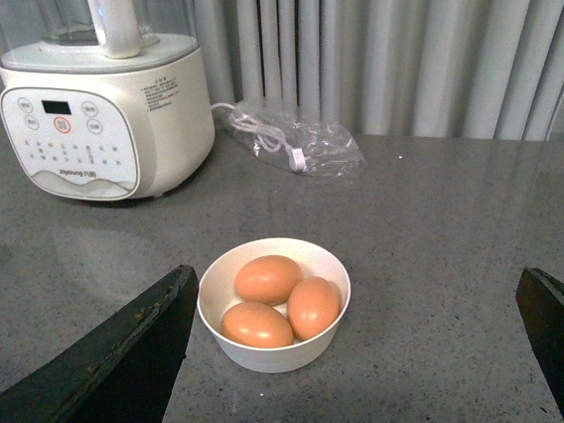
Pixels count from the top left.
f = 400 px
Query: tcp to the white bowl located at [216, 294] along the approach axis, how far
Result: Along the gripper's pointing direction, the white bowl located at [216, 294] lies ahead of the fingertips by 0.164 m.
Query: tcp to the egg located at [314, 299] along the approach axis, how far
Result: Along the gripper's pointing direction, the egg located at [314, 299] lies ahead of the fingertips by 0.147 m.
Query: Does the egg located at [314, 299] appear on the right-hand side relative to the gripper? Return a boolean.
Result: false
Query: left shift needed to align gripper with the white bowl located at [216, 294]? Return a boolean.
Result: true
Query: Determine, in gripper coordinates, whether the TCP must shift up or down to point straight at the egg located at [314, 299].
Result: In the gripper frame, pointing straight at the egg located at [314, 299] requires the gripper to move down.
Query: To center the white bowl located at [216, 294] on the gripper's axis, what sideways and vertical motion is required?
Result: The sideways and vertical offset from the gripper's axis to the white bowl located at [216, 294] is 0.093 m left and 0.170 m down.
